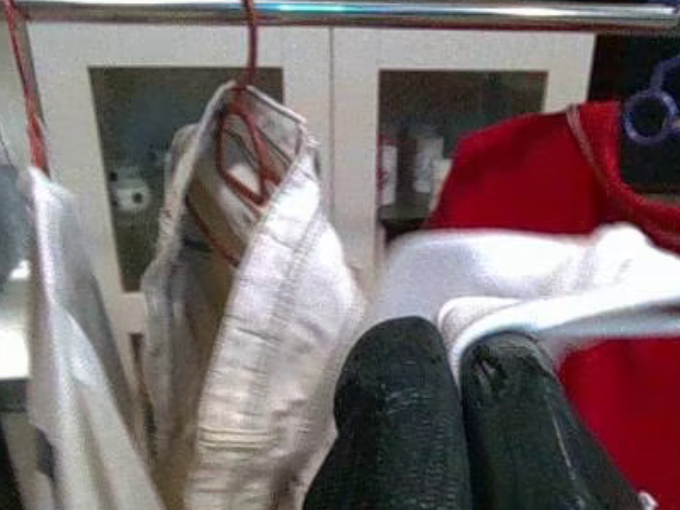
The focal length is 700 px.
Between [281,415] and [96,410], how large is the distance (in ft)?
0.337

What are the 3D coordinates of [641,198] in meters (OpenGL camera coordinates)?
(0.223, 0.042, -0.496)

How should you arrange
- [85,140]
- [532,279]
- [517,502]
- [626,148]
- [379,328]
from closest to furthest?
1. [517,502]
2. [379,328]
3. [532,279]
4. [626,148]
5. [85,140]

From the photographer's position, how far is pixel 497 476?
6.3 cm

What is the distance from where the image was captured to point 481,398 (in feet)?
0.241

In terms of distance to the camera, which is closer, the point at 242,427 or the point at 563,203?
the point at 242,427

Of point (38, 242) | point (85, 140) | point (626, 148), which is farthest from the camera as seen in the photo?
point (85, 140)

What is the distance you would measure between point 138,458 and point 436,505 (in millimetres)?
357

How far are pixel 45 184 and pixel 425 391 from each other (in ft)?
1.189

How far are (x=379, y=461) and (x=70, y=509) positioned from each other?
342 mm

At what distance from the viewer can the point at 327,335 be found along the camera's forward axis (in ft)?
1.277

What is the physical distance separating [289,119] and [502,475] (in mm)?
399

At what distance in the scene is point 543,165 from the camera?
0.548 m

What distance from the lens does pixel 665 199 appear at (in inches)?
19.40

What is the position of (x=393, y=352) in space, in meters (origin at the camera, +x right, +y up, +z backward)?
(0.006, -0.012, -0.079)

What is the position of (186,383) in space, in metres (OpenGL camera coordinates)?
(-0.112, -0.095, -0.504)

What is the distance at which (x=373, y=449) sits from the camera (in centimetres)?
6.5

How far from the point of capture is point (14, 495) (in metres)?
0.546

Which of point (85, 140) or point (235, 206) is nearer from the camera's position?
point (235, 206)

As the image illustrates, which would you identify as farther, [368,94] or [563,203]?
[368,94]

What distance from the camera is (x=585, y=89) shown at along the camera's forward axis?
938 mm

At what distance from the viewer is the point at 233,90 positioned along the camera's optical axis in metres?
0.456

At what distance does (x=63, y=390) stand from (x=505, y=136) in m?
0.387
